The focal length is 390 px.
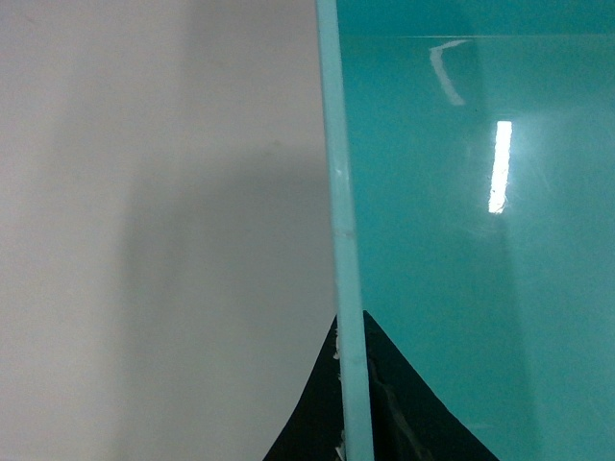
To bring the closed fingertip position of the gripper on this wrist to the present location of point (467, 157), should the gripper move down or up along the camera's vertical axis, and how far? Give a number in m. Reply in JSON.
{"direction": "up", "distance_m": 0.060}

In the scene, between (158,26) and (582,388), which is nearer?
(582,388)

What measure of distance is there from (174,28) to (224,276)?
7.07 inches

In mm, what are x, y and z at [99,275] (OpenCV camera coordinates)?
(-120, 21, 214)

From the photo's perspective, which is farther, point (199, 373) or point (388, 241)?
point (199, 373)

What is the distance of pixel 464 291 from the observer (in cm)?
16.3

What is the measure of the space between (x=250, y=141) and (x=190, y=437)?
172 mm

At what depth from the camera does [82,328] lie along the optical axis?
20.5 cm

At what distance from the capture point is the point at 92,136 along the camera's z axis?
9.44 inches

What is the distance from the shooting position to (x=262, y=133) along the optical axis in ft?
0.81

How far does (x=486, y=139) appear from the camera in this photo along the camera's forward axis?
0.583 feet

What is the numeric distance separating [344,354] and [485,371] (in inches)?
4.37

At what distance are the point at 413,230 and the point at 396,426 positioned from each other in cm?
11.1

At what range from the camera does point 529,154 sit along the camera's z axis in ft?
0.59

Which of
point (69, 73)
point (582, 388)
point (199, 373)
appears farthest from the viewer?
point (69, 73)

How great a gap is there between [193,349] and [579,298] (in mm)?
188

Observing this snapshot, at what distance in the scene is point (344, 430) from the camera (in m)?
0.07

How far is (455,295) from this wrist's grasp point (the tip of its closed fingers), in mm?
81

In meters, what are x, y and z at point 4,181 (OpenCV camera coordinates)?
(-0.179, -0.032, 0.221)

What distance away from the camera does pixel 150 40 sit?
0.26m

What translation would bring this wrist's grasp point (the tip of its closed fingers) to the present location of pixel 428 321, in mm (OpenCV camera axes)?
(38, 12, 60)

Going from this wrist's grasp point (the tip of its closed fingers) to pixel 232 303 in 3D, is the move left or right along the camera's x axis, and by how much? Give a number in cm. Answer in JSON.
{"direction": "left", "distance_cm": 5.5}

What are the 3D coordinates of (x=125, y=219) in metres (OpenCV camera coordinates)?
(-0.111, -0.011, 0.224)

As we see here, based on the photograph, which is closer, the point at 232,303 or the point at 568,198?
the point at 568,198

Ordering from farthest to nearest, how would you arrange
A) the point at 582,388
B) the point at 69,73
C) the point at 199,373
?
the point at 69,73
the point at 199,373
the point at 582,388

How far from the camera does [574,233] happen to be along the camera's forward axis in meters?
0.17
